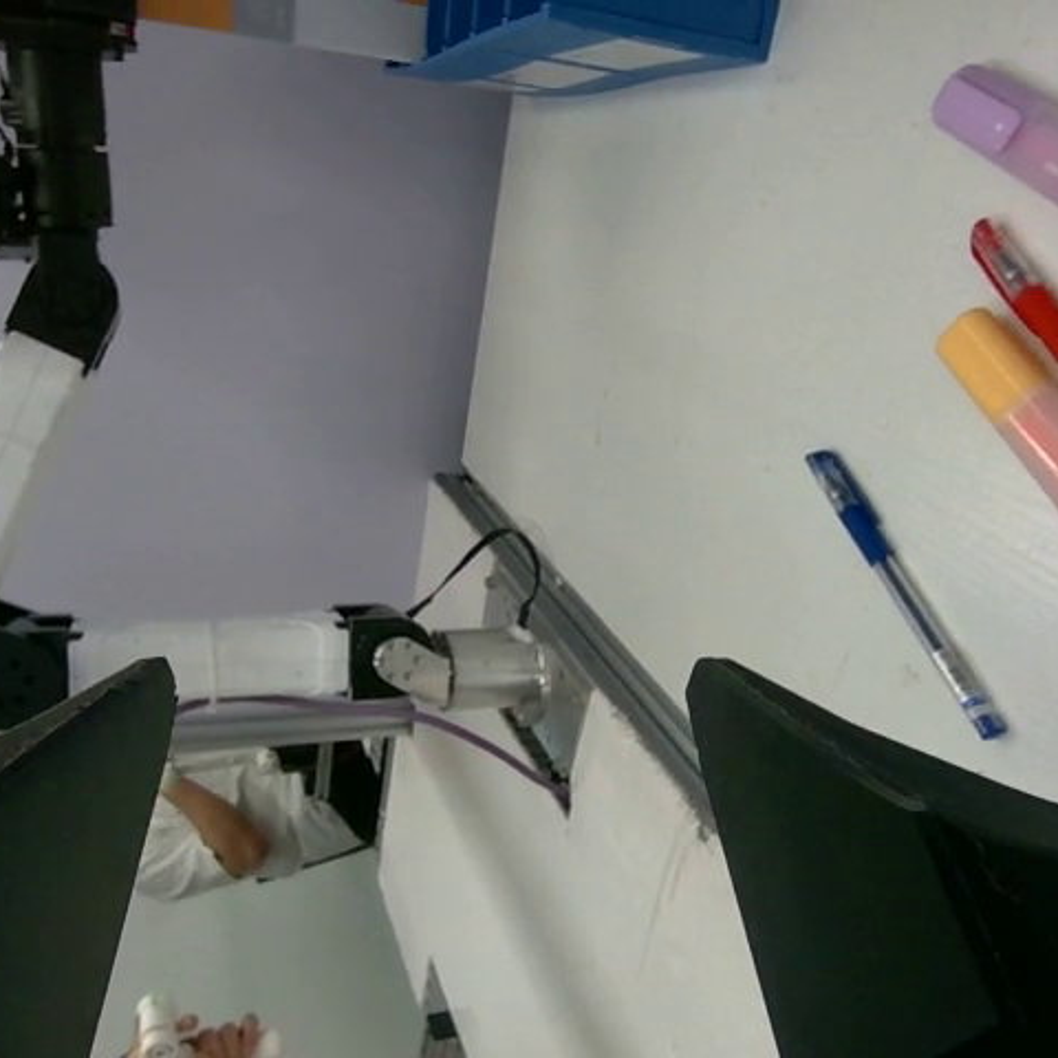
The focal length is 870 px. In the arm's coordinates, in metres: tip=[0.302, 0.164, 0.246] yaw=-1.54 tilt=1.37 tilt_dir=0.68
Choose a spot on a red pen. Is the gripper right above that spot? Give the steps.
Red pen: pixel (997, 254)
Where the gripper would land: right of the picture
Offset right in the picture ≈ -0.082 m
Offset up in the picture ≈ 0.134 m
Picture right, in the arm's axes = (cos(yaw), sin(yaw)) = (cos(-1.54), sin(-1.54)) = (0.031, -1.000)
Picture up, in the arm's axes = (-sin(yaw), cos(yaw)) = (1.000, 0.031)
Move = offset right · picture right + offset up · picture up = -0.082 · (0.031, -1.000) + 0.134 · (1.000, 0.031) = (0.131, 0.086) m
Goal = tip + move = (0.302, 0.164) + (0.131, 0.086) = (0.433, 0.250) m
Distance to move = √(0.131² + 0.086²) = 0.157 m
Lined up (within 0.02 m)? 0.157 ≥ 0.02, so no
